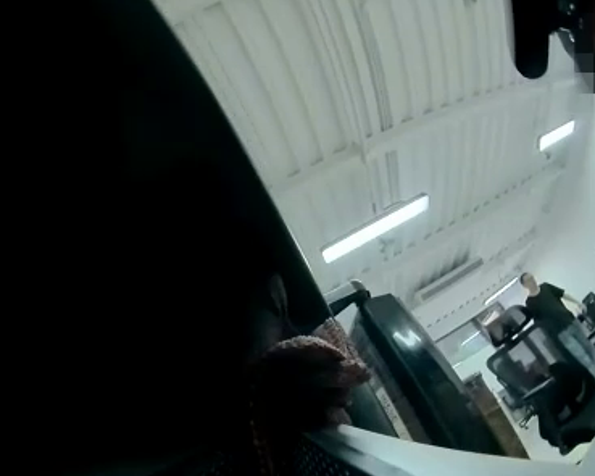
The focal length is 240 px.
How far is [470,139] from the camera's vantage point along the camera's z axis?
2453 millimetres

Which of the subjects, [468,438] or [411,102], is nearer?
[468,438]

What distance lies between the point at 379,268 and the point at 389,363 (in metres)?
3.177

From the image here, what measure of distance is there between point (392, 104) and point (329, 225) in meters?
1.263

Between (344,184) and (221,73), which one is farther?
(344,184)

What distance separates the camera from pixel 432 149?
2387mm

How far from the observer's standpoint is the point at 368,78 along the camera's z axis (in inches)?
72.80

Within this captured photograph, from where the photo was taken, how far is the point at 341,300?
7.95 inches

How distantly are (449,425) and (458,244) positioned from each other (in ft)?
13.306

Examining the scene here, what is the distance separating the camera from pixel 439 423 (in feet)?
0.406

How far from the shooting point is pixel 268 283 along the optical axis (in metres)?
0.104

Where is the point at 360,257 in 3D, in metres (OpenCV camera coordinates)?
(0.760, 0.220, 2.926)

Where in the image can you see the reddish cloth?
(308,367)

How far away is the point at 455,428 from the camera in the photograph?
0.119 metres

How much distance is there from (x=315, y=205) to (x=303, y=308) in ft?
7.421

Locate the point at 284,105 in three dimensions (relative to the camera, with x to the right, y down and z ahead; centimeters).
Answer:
(-8.3, -100.7, 180.9)

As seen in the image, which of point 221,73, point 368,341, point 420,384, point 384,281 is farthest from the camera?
point 384,281

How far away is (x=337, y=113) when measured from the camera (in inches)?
77.89
